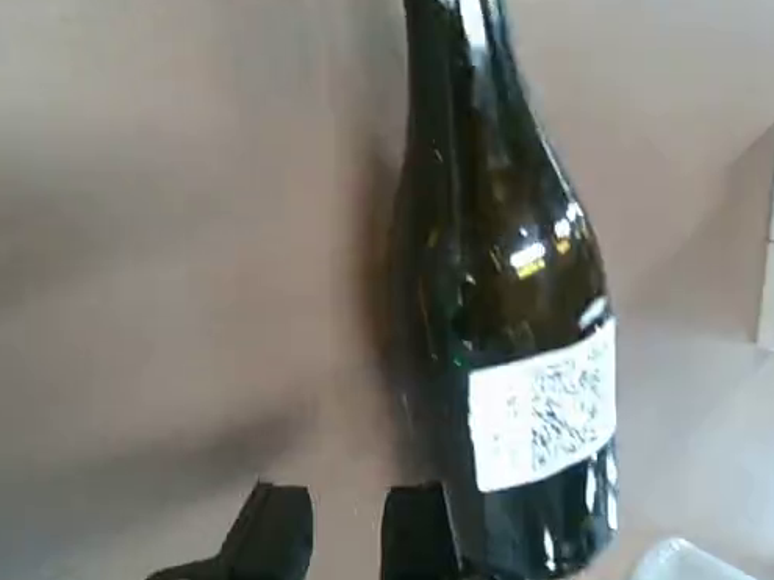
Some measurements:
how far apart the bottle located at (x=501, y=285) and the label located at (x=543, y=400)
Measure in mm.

approx. 44 millimeters

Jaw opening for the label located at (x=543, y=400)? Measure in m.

approx. 0.061 meters

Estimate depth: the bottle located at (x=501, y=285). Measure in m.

approx. 0.203 meters

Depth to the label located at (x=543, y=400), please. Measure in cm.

approx. 21.3 centimeters

